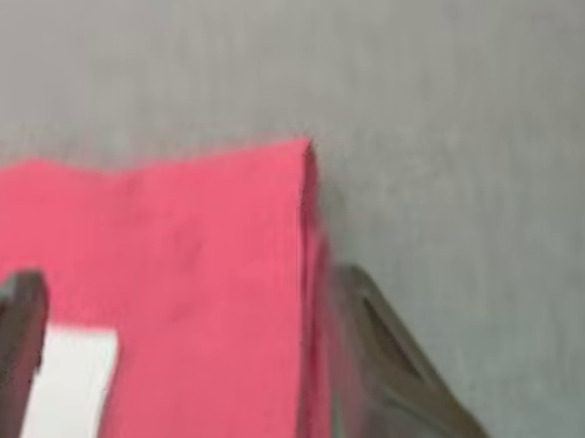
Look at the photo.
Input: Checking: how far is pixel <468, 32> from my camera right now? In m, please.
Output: 0.224
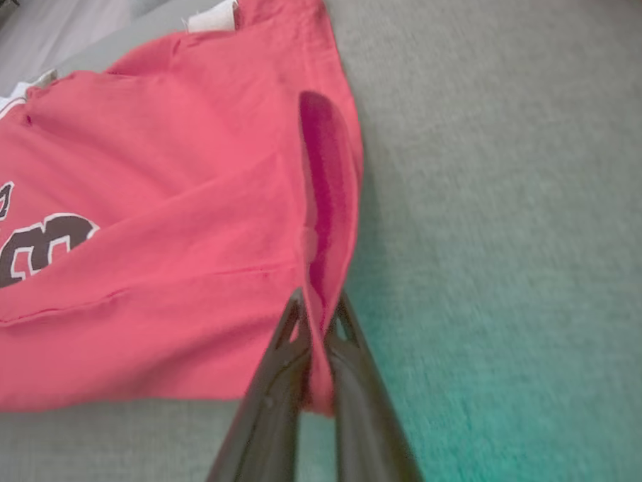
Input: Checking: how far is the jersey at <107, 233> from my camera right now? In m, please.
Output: 0.146
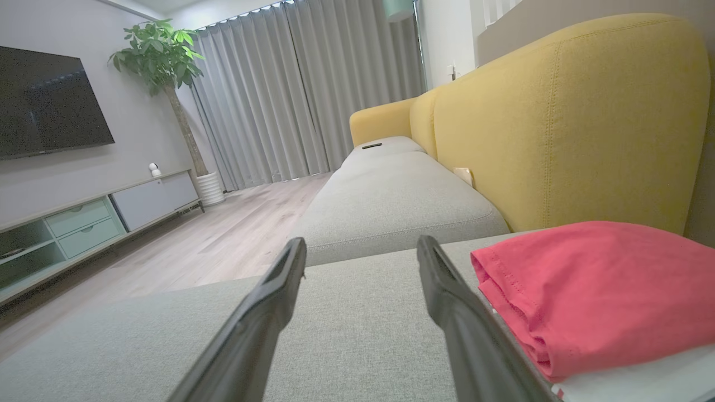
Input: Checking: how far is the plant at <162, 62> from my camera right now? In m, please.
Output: 2.709
